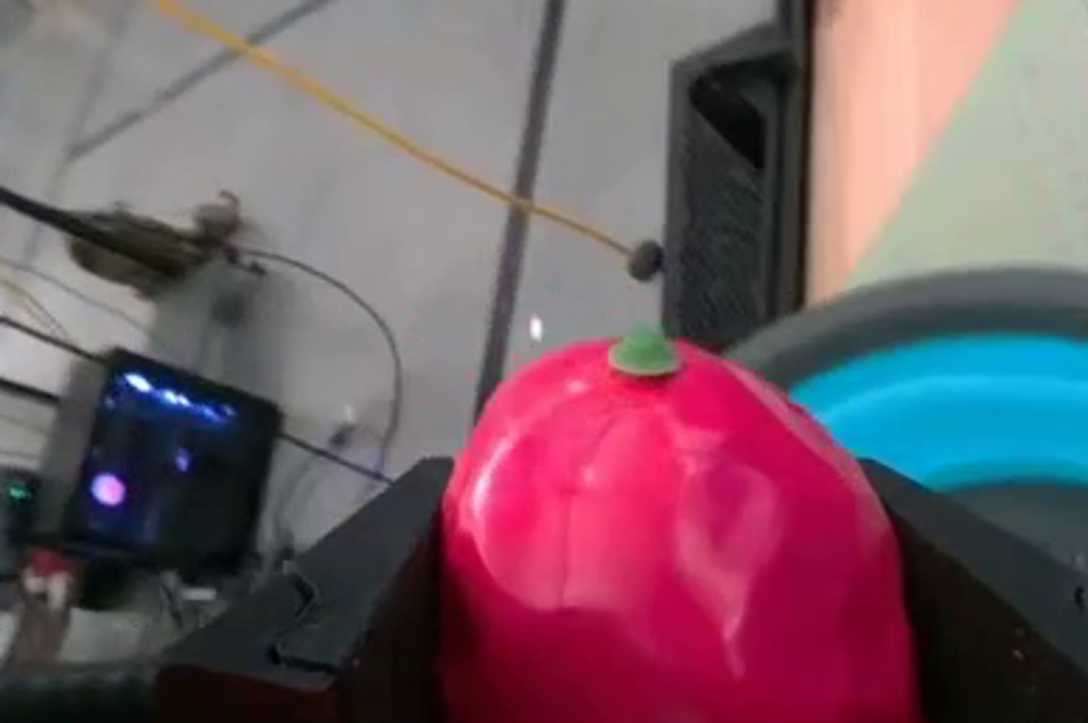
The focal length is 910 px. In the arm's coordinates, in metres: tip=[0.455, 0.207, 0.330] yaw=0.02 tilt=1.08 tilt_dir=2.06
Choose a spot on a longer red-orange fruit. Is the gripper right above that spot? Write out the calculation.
Longer red-orange fruit: pixel (668, 578)
Where the gripper would land: (654, 492)
Gap right in the picture ≈ 0.017 m
Gap up in the picture ≈ -0.018 m
Picture right, in the arm's axes = (cos(yaw), sin(yaw)) = (cos(0.02), sin(0.02)) = (1.000, 0.020)
Picture up, in the arm's axes = (-sin(yaw), cos(yaw)) = (-0.020, 1.000)
Move = gap right × picture right + gap up × picture up = 0.017 × (1.000, 0.020) + (-0.018) × (-0.020, 1.000) = (0.017, -0.018) m
New position = tip + move = (0.455, 0.207) + (0.017, -0.018) = (0.472, 0.189) m
Distance to move = √(0.017² + (-0.018)²) = 0.025 m
Lined up (within 0.02 m)? 0.025 ≥ 0.02, so no
